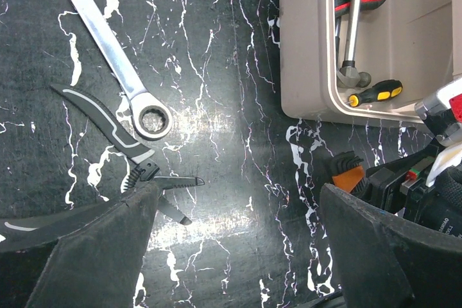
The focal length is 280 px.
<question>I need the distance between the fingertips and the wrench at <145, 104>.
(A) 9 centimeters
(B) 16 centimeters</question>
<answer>B</answer>
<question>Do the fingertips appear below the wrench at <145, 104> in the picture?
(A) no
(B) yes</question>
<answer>B</answer>
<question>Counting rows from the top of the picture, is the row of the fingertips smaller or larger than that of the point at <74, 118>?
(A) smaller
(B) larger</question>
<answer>B</answer>
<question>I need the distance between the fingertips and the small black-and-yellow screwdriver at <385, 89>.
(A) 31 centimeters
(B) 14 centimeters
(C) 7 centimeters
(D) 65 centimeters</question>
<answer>A</answer>
